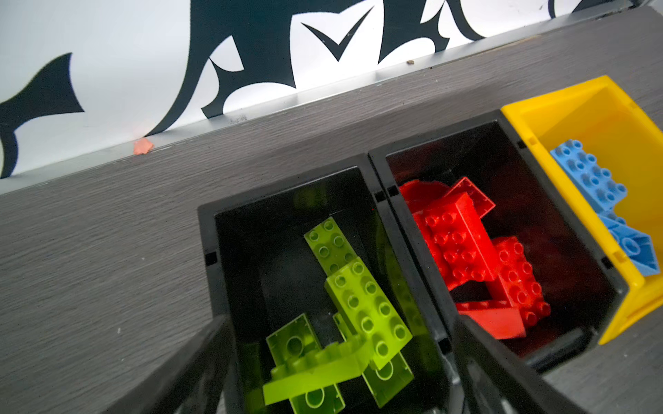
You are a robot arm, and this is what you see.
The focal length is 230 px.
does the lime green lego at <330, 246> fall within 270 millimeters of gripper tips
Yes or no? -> Yes
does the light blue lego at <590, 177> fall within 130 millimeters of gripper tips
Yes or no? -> No
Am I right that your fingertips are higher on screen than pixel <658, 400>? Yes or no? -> Yes
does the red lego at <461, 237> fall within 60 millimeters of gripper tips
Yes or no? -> No
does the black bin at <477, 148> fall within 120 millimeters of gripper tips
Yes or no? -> No
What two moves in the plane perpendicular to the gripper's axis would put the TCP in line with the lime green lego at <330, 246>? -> 5 millimeters to the left and 40 millimeters down
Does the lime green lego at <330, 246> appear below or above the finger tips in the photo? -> Above
